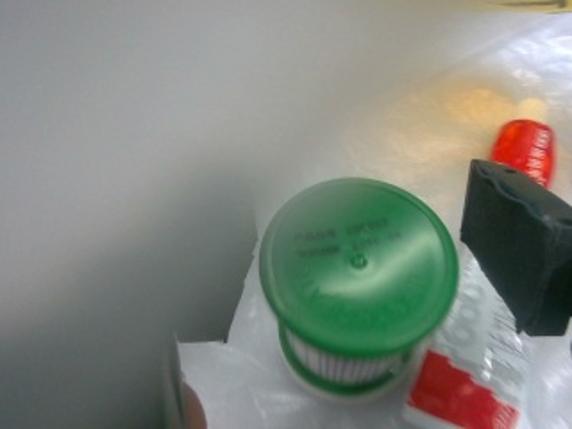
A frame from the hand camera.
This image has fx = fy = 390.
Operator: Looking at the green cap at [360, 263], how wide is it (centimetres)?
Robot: About 3.8cm.
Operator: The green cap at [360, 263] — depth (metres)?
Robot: 0.074m, roughly.
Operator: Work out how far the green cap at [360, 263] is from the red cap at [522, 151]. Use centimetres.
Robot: Estimated: 10.1cm.
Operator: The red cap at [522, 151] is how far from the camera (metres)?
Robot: Looks like 0.144m.
